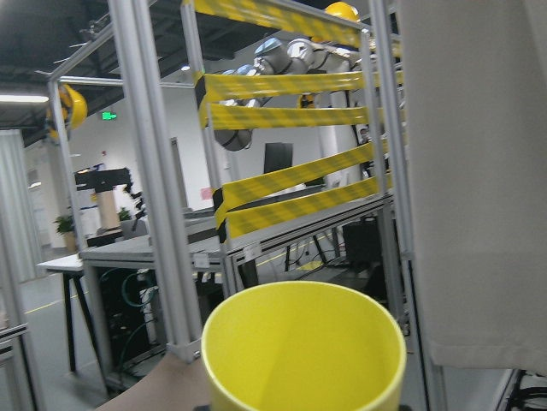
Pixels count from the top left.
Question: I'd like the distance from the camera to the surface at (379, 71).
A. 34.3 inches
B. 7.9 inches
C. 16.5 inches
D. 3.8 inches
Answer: A.

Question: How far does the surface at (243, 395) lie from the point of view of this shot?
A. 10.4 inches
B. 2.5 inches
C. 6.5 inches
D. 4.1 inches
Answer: C.

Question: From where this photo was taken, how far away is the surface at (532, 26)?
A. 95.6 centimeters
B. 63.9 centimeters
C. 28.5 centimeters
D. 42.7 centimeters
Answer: B.

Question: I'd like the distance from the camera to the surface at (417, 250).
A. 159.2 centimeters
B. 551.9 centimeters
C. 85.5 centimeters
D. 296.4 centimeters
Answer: C.

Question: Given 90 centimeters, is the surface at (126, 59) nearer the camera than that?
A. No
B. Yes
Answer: B.

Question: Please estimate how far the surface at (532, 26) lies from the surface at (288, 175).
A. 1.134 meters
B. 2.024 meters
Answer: A.

